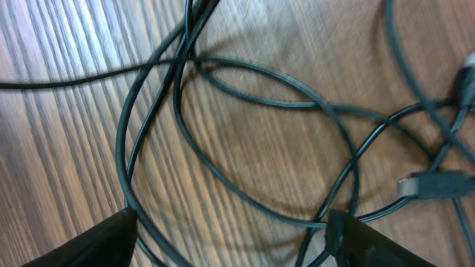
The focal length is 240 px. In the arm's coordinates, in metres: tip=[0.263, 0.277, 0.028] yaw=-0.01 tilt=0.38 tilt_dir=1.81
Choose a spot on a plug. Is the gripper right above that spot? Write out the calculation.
Plug: pixel (444, 185)
Spot straight below the gripper: (242, 190)
Offset right in the image ≈ 0.100 m
Offset up in the image ≈ 0.008 m
Image right, in the arm's axes = (cos(yaw), sin(yaw)) = (cos(-0.01), sin(-0.01)) = (1.000, -0.010)
Image up, in the arm's axes = (-sin(yaw), cos(yaw)) = (0.010, 1.000)
Move = offset right · image right + offset up · image up = 0.100 · (1.000, -0.010) + 0.008 · (0.010, 1.000) = (0.100, 0.007) m
New position = tip + move = (0.263, 0.277) + (0.100, 0.007) = (0.363, 0.284) m
Distance to move = √(0.100² + 0.007²) = 0.100 m
Lined up (within 0.02 m)? 0.100 ≥ 0.02, so no
